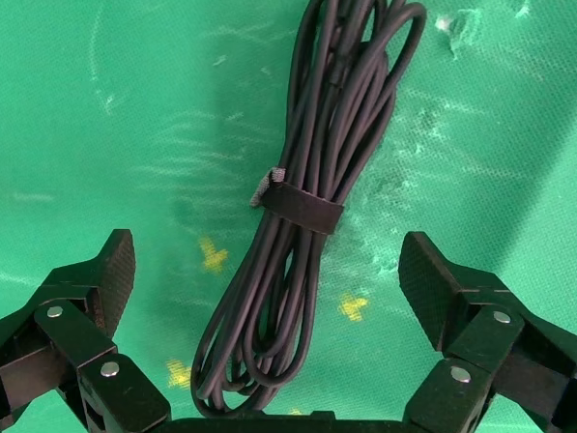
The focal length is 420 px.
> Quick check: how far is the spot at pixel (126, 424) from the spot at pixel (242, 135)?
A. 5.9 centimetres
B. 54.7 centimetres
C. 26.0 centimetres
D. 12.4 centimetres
D.
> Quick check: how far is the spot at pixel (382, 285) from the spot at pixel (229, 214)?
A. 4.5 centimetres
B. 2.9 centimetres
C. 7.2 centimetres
C.
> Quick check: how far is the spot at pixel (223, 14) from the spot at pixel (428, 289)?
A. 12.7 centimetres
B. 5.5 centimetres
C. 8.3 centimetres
A.
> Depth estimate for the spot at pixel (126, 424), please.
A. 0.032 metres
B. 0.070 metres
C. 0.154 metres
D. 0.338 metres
B.
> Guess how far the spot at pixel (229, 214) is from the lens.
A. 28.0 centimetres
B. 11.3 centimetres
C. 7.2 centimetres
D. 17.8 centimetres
D.
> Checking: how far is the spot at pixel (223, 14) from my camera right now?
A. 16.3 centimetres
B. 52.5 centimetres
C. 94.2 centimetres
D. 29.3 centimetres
A.
